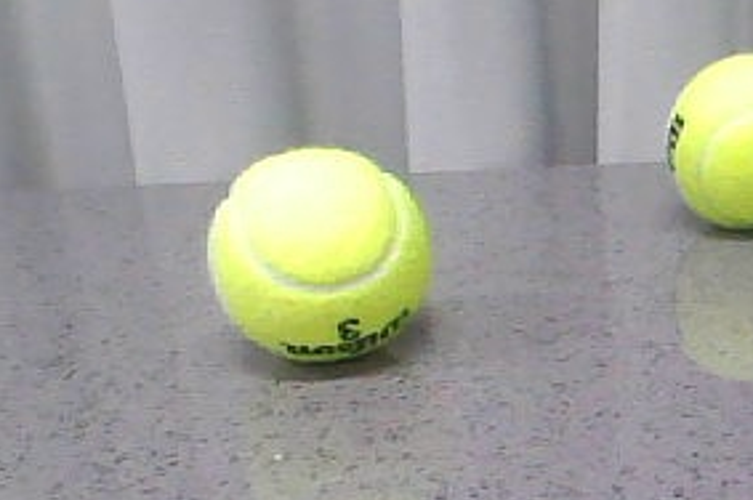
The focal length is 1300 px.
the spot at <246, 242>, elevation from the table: 4.5 centimeters.
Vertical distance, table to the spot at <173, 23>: 7.5 centimeters.
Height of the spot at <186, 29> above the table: 7.1 centimeters.
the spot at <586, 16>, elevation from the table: 6.7 centimeters.
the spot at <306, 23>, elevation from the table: 7.0 centimeters.
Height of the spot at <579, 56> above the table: 4.9 centimeters.
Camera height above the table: 15.4 centimeters.
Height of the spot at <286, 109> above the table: 3.0 centimeters.
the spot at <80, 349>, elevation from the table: 0.0 centimeters.
